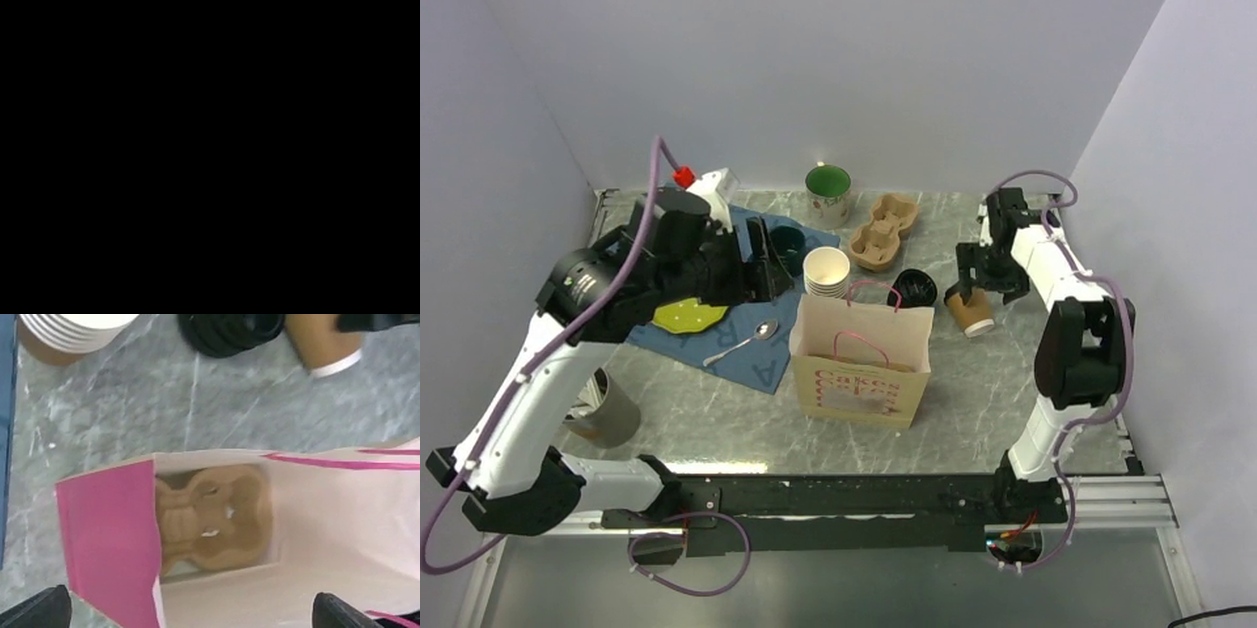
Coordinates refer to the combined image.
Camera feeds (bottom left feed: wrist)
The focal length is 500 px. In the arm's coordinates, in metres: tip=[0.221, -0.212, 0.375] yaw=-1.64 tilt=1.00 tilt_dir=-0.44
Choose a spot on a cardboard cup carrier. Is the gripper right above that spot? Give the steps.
Cardboard cup carrier: at (205, 518)
Spot straight below the gripper: (17, 562)
Error right in the picture ≈ 0.193 m
Error up in the picture ≈ 0.048 m
Picture right, in the arm's axes = (cos(yaw), sin(yaw)) = (cos(-1.64), sin(-1.64)) = (-0.069, -0.998)
Picture up, in the arm's axes = (-sin(yaw), cos(yaw)) = (0.998, -0.069)
Move = error right · picture right + error up · picture up = 0.193 · (-0.069, -0.998) + 0.048 · (0.998, -0.069) = (0.035, -0.196) m
Goal = tip + move = (0.221, -0.212) + (0.035, -0.196) = (0.256, -0.408) m
Distance to move = √(0.035² + (-0.196)²) = 0.199 m
Lined up (within 0.02 m)? 0.199 ≥ 0.02, so no
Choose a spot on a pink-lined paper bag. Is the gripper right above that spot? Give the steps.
Pink-lined paper bag: at (339, 549)
Spot straight below the gripper: (17, 562)
Error right in the picture ≈ 0.243 m
Error up in the picture ≈ 0.015 m
Picture right, in the arm's axes = (cos(yaw), sin(yaw)) = (cos(-1.64), sin(-1.64)) = (-0.069, -0.998)
Picture up, in the arm's axes = (-sin(yaw), cos(yaw)) = (0.998, -0.069)
Move = error right · picture right + error up · picture up = 0.243 · (-0.069, -0.998) + 0.015 · (0.998, -0.069) = (-0.002, -0.244) m
Goal = tip + move = (0.221, -0.212) + (-0.002, -0.244) = (0.219, -0.456) m
Distance to move = √((-0.002)² + (-0.244)²) = 0.244 m
Lined up (within 0.02 m)? 0.244 ≥ 0.02, so no
